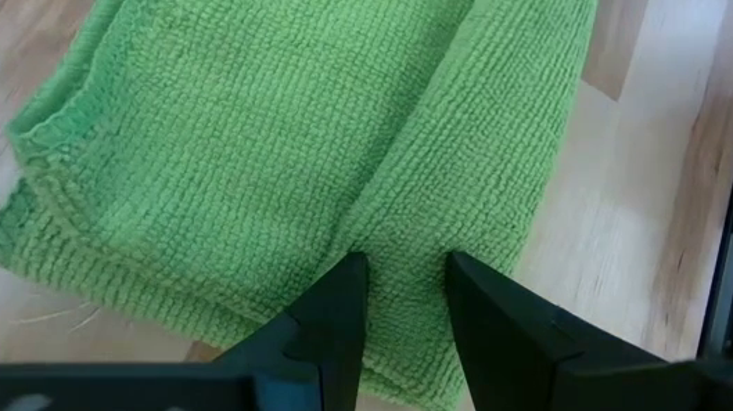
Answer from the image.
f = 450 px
Input: How far from point [453, 2] is point [226, 93]? I need it in centimeters. No need to be exact.
Output: 7 cm
Input: Judging by depth only, is point [431, 408] nearer to the viewer than point [596, 204]?
Output: yes
Input: Of the two, point [40, 234] and point [617, 234], which is closest to the camera?
Output: point [40, 234]
Input: Could you estimate how far point [496, 240] is from the camera? I need it in centimeters. No need to be exact.
Output: 11 cm
Input: More than 20 cm between the camera and point [226, 93]?
Output: no
Input: What distance is point [453, 2] from the camera at? I need it in centimeters. No need to be exact.
Output: 12 cm
